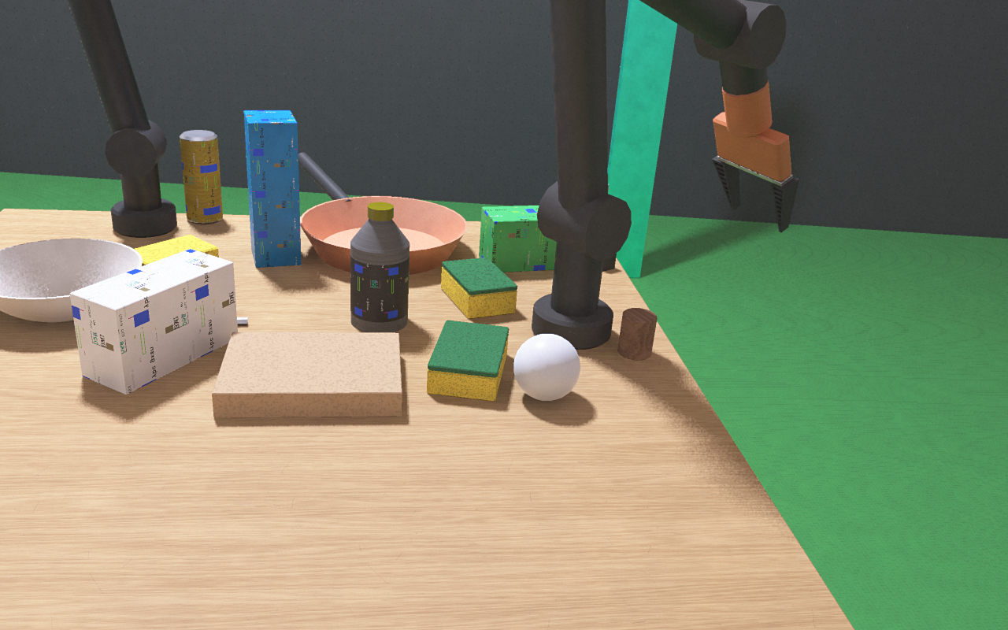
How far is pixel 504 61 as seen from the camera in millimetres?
4150

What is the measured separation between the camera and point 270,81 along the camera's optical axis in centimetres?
418.2

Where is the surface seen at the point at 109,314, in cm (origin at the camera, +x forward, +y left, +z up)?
(84.4, 38.1, 0.0)

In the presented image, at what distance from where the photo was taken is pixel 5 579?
0.639 m

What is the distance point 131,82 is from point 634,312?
0.755m

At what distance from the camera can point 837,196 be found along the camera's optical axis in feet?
14.576

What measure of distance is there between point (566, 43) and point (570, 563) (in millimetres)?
509

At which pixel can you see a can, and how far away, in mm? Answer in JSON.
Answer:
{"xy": [201, 176], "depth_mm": 1295}

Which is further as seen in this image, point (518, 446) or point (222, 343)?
point (222, 343)

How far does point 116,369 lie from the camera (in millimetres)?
870

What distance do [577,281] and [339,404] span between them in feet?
1.050

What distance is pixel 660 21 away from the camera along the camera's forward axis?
3239 millimetres

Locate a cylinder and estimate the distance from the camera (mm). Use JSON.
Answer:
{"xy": [637, 334], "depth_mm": 1010}

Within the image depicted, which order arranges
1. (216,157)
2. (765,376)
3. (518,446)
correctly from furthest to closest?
1. (765,376)
2. (216,157)
3. (518,446)

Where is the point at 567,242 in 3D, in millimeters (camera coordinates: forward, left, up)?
(1005, -73, 83)

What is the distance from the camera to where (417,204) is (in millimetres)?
1366

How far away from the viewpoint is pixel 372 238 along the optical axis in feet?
3.282

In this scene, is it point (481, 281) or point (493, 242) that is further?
point (493, 242)

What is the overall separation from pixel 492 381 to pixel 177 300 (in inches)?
13.24
